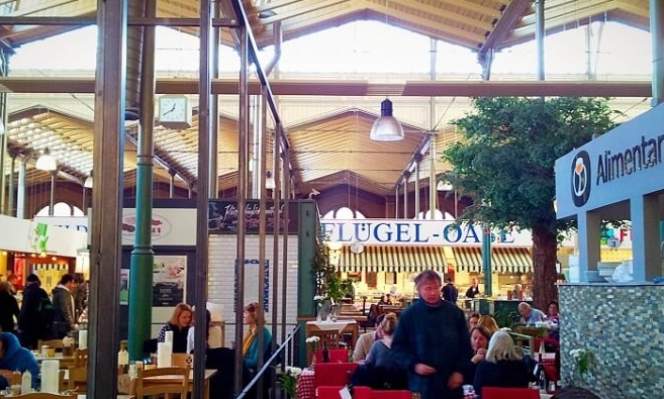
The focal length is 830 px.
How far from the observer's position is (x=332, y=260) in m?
26.4

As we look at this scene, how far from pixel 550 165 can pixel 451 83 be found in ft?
15.6

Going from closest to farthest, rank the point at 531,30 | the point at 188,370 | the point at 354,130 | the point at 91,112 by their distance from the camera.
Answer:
the point at 188,370 < the point at 531,30 < the point at 91,112 < the point at 354,130

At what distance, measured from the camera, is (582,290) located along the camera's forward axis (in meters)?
8.09

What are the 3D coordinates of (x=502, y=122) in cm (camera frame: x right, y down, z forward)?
(341, -153, 1668)

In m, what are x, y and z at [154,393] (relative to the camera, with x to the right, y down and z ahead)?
(-1.36, 1.48, 6.31)

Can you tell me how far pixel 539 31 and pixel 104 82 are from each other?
11310 mm

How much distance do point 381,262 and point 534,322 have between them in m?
12.5

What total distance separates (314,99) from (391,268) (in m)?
6.71

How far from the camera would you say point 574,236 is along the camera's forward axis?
2664cm

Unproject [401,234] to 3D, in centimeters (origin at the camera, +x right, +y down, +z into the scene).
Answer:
(217, 110, 2589)

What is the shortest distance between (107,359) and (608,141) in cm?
675

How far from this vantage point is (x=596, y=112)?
1669 cm

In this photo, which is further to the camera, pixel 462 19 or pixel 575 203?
pixel 462 19

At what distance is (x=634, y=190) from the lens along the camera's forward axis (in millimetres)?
7461

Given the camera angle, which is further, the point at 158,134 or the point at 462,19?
the point at 158,134

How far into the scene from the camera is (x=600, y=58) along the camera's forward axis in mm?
15732

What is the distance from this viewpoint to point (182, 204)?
12366 mm

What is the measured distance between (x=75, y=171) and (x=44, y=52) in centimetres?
1688

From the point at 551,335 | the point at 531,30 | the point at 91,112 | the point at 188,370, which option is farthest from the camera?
the point at 91,112

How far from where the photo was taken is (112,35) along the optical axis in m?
2.60

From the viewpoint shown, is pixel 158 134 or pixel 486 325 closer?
pixel 486 325

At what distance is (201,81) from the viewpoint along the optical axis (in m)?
4.10
